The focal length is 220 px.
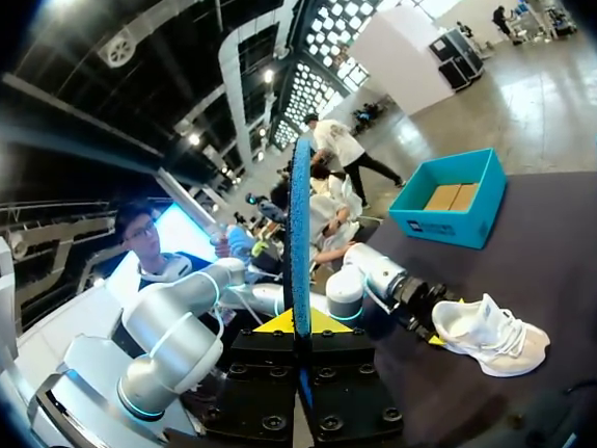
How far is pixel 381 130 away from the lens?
6.137 m

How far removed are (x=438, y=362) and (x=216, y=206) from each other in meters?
7.692

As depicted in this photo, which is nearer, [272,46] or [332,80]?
[272,46]

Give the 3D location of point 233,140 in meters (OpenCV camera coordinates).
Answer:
(-2.416, -3.060, 7.405)

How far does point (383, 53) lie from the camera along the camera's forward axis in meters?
3.949

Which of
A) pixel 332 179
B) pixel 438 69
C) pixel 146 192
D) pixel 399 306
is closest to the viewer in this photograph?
pixel 399 306

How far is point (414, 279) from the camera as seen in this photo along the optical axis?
446mm

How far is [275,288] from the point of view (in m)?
0.653

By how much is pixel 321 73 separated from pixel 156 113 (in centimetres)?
524.3

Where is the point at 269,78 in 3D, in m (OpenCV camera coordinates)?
(-1.000, -4.853, 6.097)

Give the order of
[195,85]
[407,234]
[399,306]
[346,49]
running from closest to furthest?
[399,306] < [407,234] < [195,85] < [346,49]

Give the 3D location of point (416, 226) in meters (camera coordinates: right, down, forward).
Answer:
(0.406, 0.006, 0.675)

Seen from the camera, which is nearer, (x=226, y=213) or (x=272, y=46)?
(x=272, y=46)

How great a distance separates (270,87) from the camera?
665.6 centimetres

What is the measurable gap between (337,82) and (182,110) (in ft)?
16.106

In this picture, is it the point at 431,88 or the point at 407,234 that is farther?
the point at 431,88

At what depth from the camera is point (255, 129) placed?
24.171ft

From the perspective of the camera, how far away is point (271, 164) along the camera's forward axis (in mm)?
7218

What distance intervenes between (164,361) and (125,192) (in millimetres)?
7019

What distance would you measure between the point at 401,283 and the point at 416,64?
578.2 centimetres

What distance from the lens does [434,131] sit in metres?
3.296

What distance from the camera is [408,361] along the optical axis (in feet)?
1.343

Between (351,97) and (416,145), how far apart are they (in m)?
3.870
